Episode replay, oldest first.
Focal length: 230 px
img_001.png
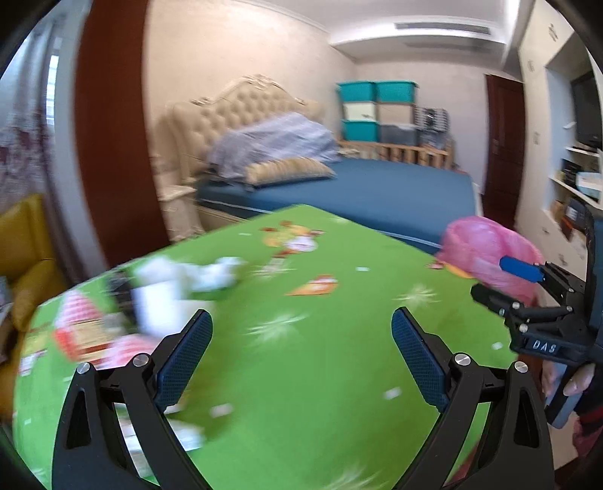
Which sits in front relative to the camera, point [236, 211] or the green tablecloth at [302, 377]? green tablecloth at [302, 377]
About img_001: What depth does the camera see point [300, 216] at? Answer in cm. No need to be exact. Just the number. 56
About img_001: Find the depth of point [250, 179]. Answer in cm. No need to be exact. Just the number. 137
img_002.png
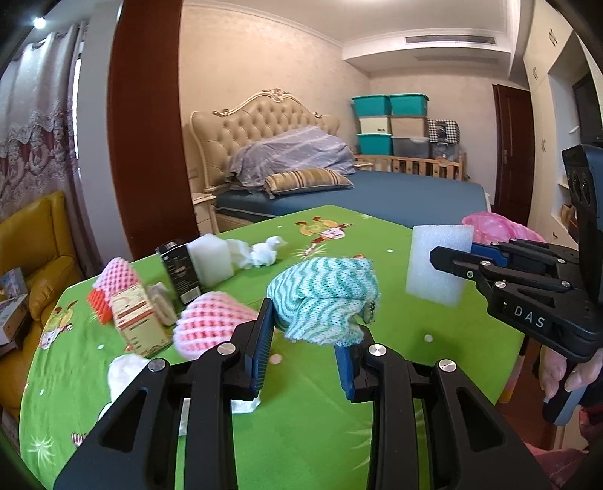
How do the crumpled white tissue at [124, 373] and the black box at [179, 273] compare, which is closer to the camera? crumpled white tissue
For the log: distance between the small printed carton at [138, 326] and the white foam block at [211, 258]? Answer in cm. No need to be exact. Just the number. 16
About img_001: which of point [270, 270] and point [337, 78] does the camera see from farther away point [337, 78]
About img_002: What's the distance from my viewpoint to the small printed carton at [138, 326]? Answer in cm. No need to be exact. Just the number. 19
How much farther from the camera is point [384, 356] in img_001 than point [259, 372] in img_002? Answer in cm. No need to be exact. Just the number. 15
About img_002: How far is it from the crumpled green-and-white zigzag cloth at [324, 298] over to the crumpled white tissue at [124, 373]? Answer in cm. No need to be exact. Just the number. 16
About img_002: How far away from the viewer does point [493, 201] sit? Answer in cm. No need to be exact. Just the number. 292
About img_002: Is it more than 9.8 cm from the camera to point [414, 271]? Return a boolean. true
